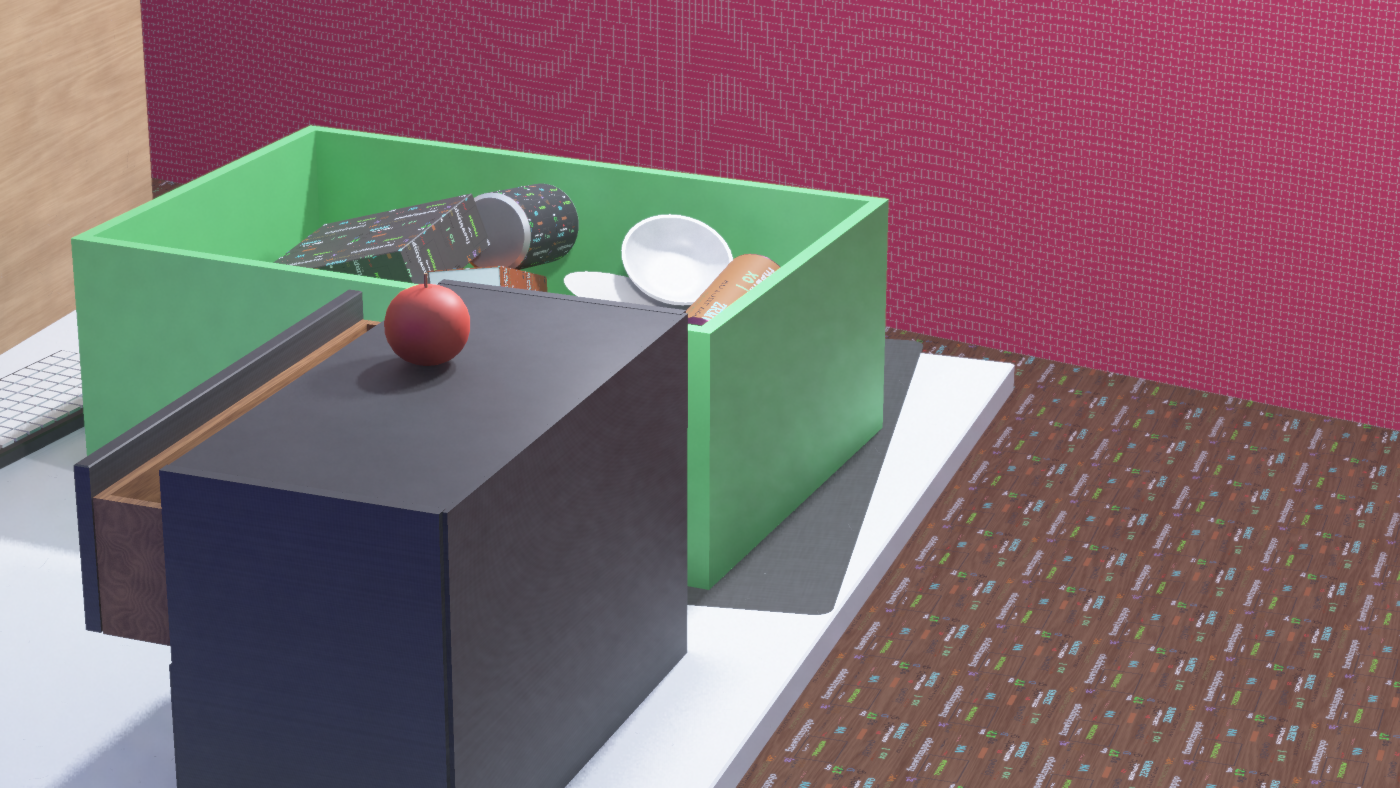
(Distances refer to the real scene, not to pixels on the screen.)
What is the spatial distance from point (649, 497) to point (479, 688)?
11.60 inches

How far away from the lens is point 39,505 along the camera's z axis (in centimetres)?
258.8

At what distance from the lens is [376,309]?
2.469 metres

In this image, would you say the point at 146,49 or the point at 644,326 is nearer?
the point at 644,326

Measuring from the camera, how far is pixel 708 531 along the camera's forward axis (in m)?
2.407

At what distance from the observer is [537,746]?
2.050 metres

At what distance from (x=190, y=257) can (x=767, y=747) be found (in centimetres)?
162.6

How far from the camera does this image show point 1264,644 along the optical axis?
425.8cm

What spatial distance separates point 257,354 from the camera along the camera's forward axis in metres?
2.166

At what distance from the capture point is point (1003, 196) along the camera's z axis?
532.4cm

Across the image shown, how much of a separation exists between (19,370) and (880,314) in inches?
32.67

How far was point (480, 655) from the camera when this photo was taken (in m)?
1.937

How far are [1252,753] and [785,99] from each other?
1951 millimetres

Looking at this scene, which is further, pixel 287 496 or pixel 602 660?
pixel 602 660

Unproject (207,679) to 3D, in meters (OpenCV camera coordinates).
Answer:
(-0.323, 0.187, 1.965)

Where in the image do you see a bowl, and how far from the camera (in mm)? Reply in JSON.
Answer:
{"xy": [674, 257], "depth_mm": 2705}

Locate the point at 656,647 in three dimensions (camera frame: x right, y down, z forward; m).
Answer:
(-0.033, 0.190, 2.248)
